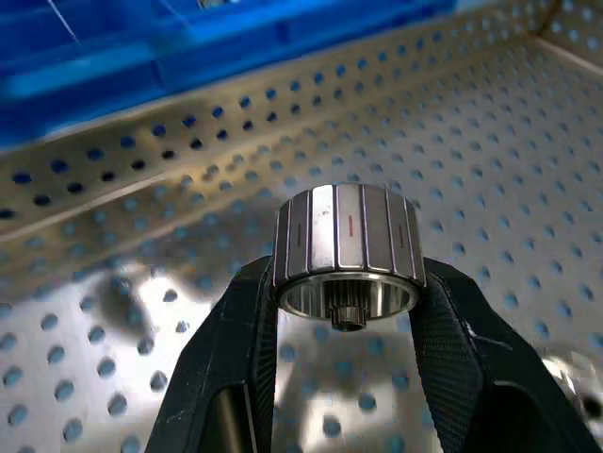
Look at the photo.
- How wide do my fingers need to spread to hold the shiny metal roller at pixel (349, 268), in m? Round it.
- 0.03 metres
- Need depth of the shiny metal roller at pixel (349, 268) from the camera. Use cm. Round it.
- 7 centimetres
